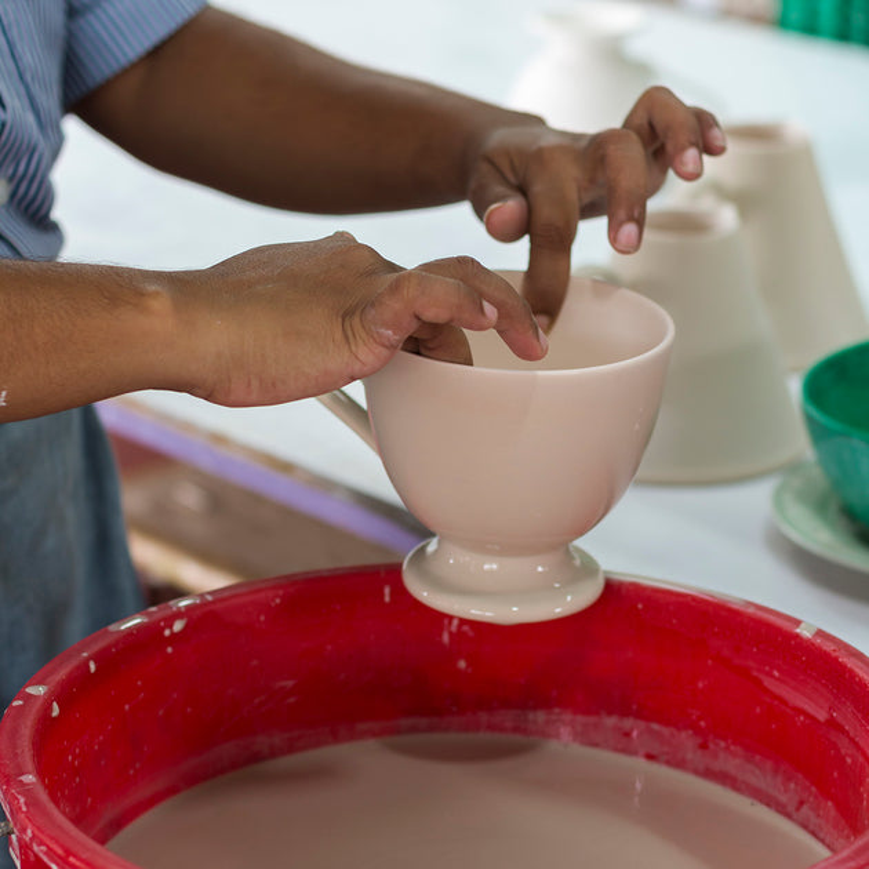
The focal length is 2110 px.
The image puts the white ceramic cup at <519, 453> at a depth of 0.742 meters.
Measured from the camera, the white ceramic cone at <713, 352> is 1.046 meters away.
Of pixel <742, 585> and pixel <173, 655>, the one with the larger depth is pixel <742, 585>.
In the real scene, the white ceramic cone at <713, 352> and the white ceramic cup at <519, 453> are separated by 0.327 meters, point to point.
